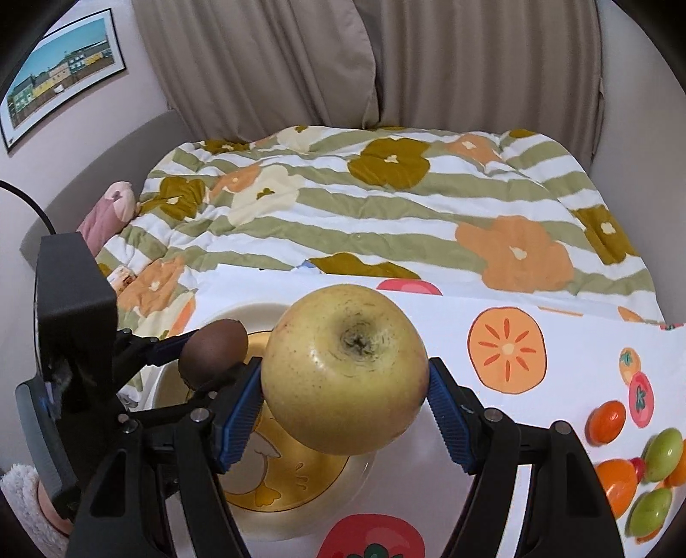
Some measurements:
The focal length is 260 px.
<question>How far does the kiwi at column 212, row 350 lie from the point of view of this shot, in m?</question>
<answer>Looks like 0.167 metres.</answer>
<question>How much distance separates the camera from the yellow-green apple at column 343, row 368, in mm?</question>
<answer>About 82 millimetres.</answer>
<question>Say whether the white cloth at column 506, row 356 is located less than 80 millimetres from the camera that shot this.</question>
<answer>No</answer>
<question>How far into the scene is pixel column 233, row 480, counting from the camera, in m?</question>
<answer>Looks like 0.157 metres.</answer>
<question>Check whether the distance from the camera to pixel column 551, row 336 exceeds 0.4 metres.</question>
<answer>No</answer>
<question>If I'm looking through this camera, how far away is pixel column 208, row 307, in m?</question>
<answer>Close to 0.281 metres.</answer>
